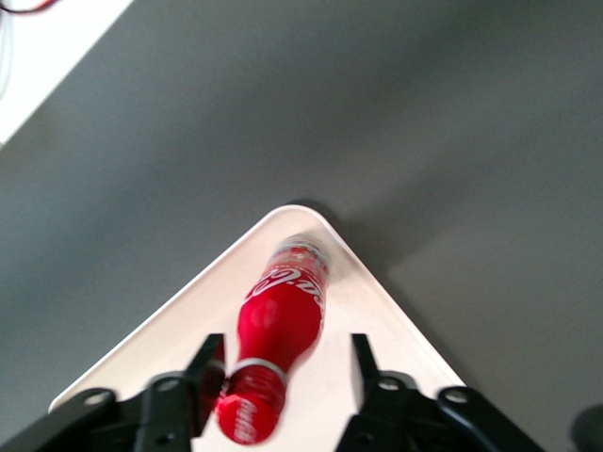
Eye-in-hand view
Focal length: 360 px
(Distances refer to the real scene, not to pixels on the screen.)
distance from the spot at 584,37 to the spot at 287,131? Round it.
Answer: 23 cm.
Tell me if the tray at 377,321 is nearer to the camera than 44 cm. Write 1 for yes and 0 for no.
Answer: 1
